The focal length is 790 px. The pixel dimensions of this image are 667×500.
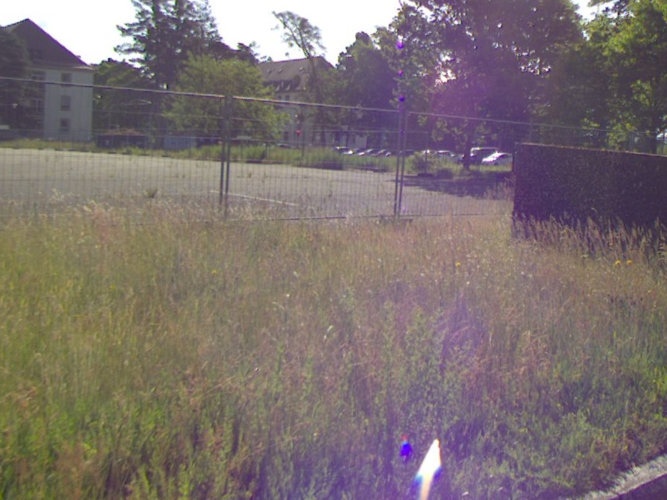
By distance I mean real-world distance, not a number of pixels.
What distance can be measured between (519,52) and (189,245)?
30318 millimetres

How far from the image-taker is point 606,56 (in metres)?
27.6

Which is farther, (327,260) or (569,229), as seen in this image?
(569,229)

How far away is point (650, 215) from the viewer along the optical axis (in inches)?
330

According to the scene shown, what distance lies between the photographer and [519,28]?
3423 centimetres

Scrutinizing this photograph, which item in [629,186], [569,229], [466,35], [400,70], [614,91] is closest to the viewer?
[569,229]

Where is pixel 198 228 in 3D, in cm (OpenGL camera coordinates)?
(-113, 18, -688)

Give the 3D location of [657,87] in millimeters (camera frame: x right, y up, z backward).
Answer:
(12622, 6056, -29465)

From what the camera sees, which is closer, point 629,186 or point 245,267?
point 245,267

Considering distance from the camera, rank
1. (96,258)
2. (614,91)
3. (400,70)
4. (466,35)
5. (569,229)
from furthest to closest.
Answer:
1. (400,70)
2. (466,35)
3. (614,91)
4. (569,229)
5. (96,258)

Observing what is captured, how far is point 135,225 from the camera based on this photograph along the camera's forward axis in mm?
7873

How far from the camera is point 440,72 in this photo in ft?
124

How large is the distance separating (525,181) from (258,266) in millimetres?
3961

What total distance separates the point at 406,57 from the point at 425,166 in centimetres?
547

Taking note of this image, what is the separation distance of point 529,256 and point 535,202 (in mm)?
2759

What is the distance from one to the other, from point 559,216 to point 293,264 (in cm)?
344

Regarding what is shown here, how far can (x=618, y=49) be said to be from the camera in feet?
82.9

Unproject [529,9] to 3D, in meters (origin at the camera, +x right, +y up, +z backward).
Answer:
(8.30, 9.69, -31.96)

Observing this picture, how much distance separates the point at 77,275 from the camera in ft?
20.3

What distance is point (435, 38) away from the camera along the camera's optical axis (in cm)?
3867

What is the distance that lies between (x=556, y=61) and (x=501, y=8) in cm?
515

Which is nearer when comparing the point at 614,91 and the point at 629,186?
the point at 629,186

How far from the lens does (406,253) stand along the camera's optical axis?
687 centimetres
